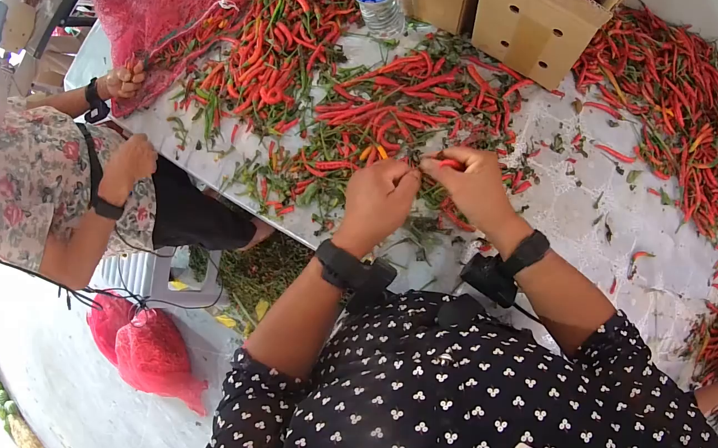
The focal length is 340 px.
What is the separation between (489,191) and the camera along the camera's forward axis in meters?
0.342

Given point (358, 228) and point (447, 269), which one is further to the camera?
point (447, 269)

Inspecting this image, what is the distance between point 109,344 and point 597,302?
1.770 metres

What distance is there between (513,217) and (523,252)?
0.132 feet

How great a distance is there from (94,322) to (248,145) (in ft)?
4.356

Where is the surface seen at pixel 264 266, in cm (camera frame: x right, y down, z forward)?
(-34.2, 15.3, 119.8)

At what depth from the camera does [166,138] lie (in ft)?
1.822

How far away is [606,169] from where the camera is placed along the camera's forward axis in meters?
0.435

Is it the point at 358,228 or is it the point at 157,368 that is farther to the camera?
the point at 157,368

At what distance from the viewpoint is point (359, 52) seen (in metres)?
0.504

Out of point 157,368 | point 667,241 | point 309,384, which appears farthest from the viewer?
point 157,368

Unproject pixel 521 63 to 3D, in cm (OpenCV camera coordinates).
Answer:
(23.3, -23.5, 41.7)

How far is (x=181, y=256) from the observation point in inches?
53.31

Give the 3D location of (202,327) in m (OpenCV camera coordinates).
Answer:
(-0.643, 0.421, 1.242)

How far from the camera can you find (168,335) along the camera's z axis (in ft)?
3.863

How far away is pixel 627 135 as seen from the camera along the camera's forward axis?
0.429m

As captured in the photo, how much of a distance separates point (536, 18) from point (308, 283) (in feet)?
1.315

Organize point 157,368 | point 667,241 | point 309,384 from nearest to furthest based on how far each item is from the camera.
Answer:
point 309,384 < point 667,241 < point 157,368

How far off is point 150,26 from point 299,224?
0.565 m

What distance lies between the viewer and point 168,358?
3.552 ft

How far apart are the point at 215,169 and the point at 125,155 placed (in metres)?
0.164

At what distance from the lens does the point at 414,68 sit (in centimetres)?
47.4

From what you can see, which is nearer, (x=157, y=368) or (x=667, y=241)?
(x=667, y=241)
